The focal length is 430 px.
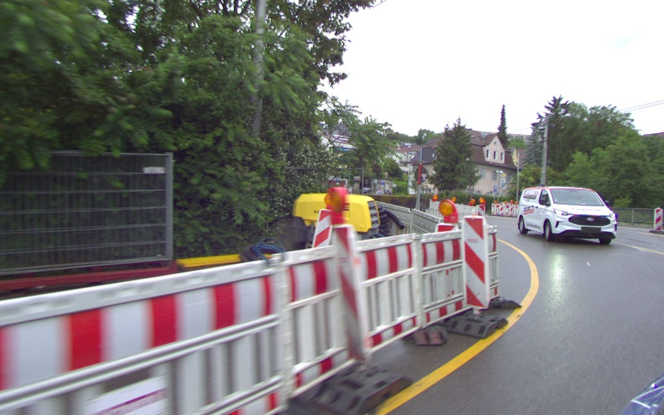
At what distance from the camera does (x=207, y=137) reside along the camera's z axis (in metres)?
9.25

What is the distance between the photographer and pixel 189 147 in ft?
27.8

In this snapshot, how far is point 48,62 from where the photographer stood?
504 centimetres

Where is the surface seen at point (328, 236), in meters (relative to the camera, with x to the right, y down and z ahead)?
(-0.07, 0.52, 8.30)

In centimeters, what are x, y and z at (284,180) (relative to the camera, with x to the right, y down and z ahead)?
(-120, -63, 1057)

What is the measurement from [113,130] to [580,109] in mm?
85414

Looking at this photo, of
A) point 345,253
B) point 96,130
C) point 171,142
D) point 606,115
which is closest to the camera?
point 96,130

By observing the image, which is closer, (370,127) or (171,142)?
(171,142)

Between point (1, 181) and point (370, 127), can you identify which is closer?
point (1, 181)

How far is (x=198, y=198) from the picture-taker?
9300 mm

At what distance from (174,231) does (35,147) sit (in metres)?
2.80

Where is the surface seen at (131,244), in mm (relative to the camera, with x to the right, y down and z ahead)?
(-3727, 668, 7796)

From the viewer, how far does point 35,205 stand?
6.67 m

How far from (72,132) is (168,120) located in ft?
5.94

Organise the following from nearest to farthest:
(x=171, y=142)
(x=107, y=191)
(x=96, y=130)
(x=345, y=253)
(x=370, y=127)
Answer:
(x=96, y=130) < (x=107, y=191) < (x=171, y=142) < (x=345, y=253) < (x=370, y=127)

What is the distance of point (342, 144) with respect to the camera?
11.5 metres

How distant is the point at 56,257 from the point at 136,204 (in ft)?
5.81

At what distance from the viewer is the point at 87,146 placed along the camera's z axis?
6.54 m

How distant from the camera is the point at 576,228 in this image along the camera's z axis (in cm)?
1517

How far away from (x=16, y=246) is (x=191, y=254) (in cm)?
296

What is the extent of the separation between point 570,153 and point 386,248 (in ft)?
215

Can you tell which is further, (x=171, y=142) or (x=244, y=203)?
(x=244, y=203)

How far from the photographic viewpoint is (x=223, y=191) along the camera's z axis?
8294 mm
